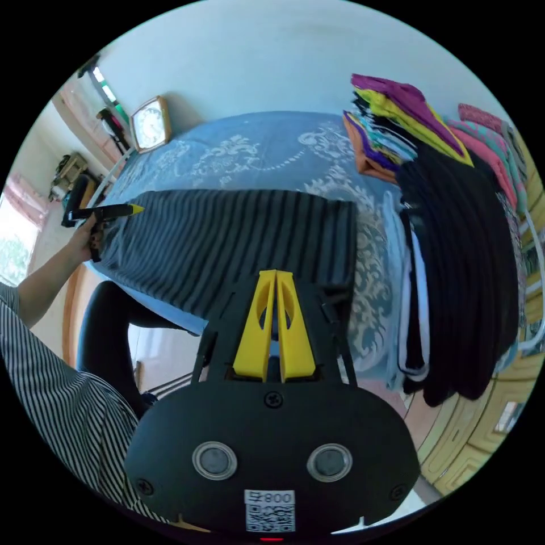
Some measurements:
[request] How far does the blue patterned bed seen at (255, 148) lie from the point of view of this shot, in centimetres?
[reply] Depth: 50.9 centimetres.
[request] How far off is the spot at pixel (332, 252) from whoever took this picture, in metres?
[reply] I'd estimate 0.308 metres.
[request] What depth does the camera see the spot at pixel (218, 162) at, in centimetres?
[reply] It's roughly 51.7 centimetres from the lens.
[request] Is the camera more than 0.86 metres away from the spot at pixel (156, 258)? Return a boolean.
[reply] False
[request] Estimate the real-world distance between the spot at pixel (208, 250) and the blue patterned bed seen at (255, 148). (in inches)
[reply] About 18.6 inches apart.
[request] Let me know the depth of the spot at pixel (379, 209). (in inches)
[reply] I'd say 14.0 inches.
